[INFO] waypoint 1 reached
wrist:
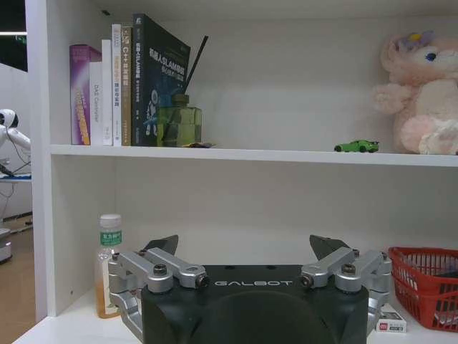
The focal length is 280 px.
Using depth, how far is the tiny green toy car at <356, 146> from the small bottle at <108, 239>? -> about 51.4 cm
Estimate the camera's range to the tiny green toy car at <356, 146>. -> about 52.9 cm
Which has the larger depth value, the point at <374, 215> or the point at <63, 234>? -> the point at <374, 215>
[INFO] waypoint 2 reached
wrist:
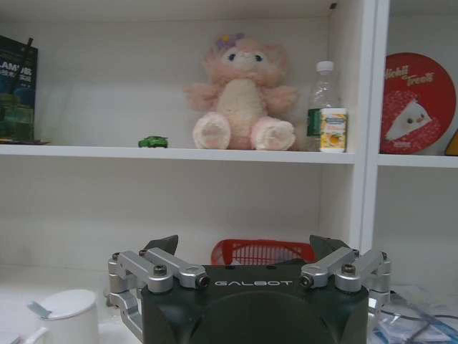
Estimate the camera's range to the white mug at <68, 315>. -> about 41.9 cm
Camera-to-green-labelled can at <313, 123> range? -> about 55.8 cm
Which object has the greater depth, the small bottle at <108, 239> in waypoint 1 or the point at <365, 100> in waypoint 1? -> the point at <365, 100> in waypoint 1
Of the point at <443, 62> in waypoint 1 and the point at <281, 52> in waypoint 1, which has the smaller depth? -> the point at <443, 62> in waypoint 1
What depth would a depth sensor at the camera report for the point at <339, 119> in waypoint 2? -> about 50.3 cm
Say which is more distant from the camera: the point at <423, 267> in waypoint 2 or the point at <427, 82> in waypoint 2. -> the point at <423, 267> in waypoint 2
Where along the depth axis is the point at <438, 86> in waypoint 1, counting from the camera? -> about 56.2 cm
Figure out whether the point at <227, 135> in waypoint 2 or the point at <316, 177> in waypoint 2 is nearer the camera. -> the point at <227, 135> in waypoint 2
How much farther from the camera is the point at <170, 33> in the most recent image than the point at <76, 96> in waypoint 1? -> 13.1 cm
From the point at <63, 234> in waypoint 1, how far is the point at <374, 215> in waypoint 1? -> about 71.9 cm
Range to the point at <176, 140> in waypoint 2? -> about 73.3 cm
